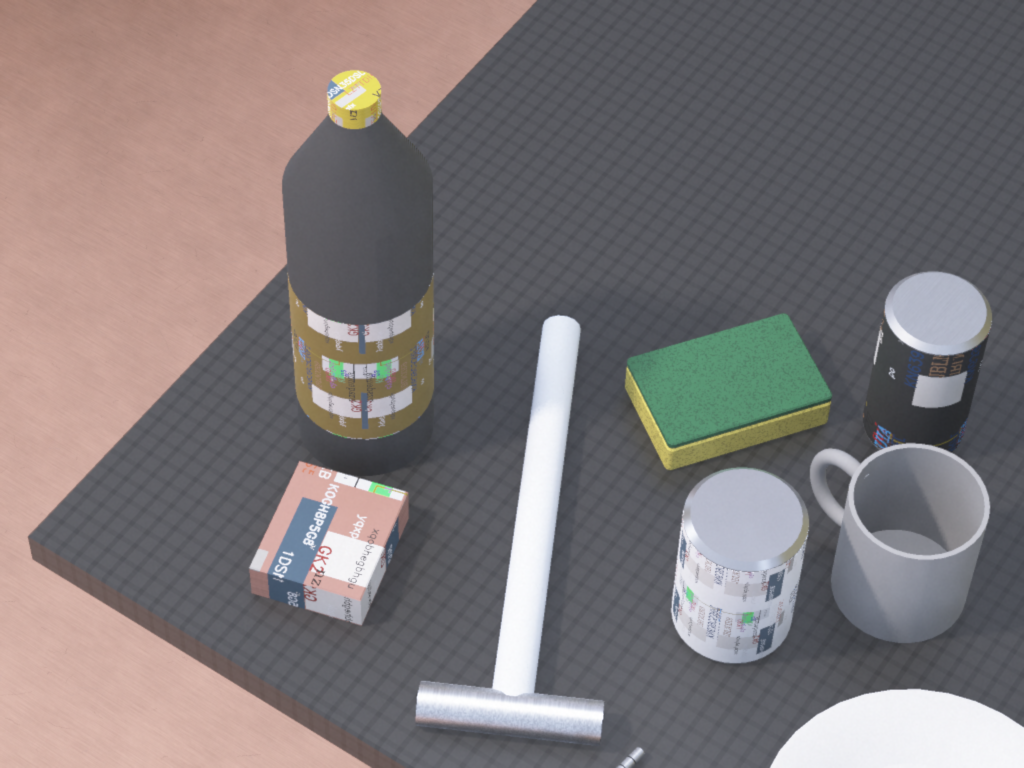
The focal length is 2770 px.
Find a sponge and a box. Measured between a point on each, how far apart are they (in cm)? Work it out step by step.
Sponge: pixel (727, 391), depth ≈ 178.0 cm
Box: pixel (329, 543), depth ≈ 170.4 cm
Offset in the image plane ≈ 26.7 cm
Depth offset = 178.0 − 170.4 = 7.6 cm
Total distance = √(offset in the image plane² + depth offset²) = √(26.7² + 7.6²) = 27.8 cm
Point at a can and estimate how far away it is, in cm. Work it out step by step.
Position in the image: (927, 361)
Edge pixels: (912, 443), (946, 273)
Size in pixels = √((946 − 912)² + (443 − 273)²) = 173 px
Actual size ≈ 11.3 cm
Depth = focal length × actual size ÷ size in pixels = 2770 × 11.3 ÷ 173 = 180.9 cm
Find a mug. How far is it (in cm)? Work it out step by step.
Position in the image: (909, 519)
Edge pixels: (896, 445), (910, 642)
Size in pixels = √((910 − 896)² + (642 − 445)²) = 197 px
Actual size ≈ 12.2 cm
Depth = focal length × actual size ÷ size in pixels = 2770 × 12.2 ÷ 197 = 171.5 cm
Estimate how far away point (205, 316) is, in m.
2.766
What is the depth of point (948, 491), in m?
1.700
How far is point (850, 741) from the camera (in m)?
1.647
